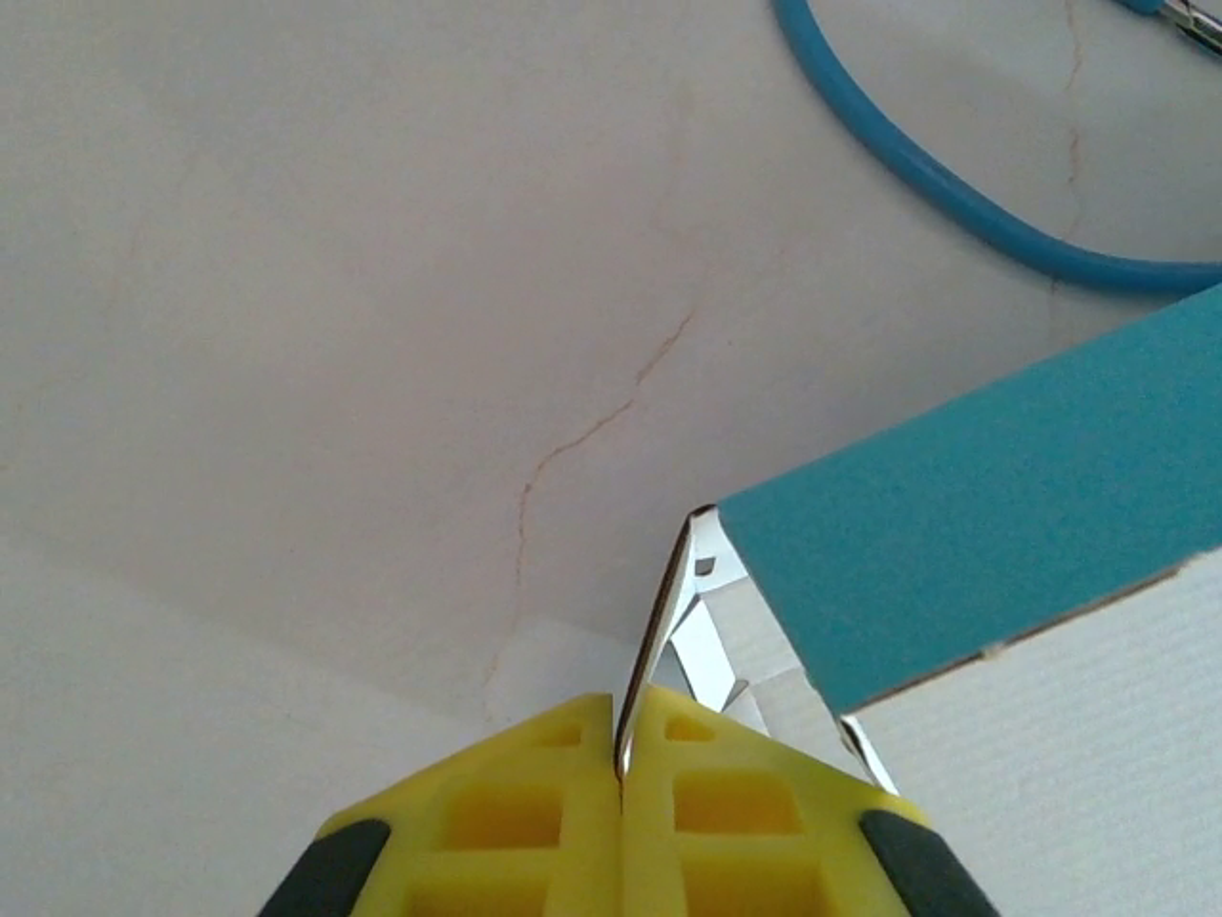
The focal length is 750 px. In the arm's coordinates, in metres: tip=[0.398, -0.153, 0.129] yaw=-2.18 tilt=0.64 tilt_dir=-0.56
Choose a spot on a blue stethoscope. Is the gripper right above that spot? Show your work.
Blue stethoscope: pixel (1037, 249)
Spot straight below the gripper: (641, 664)
Gap right in the image ~ 0.113 m
Gap up in the image ~ 0.112 m
Image right, in the arm's axes = (cos(yaw), sin(yaw)) = (cos(-2.18), sin(-2.18)) = (-0.572, -0.820)
Image up, in the arm's axes = (-sin(yaw), cos(yaw)) = (0.820, -0.572)
Move = gap right * image right + gap up * image up = 0.113 * (-0.572, -0.820) + 0.112 * (0.820, -0.572) = (0.027, -0.157) m
Target = tip + move = (0.398, -0.153) + (0.027, -0.157) = (0.425, -0.310) m
Distance to move = sqrt(0.027**2 + (-0.157)**2) = 0.159 m
Lined up (within 0.02 m)? 0.159 >= 0.02, so no
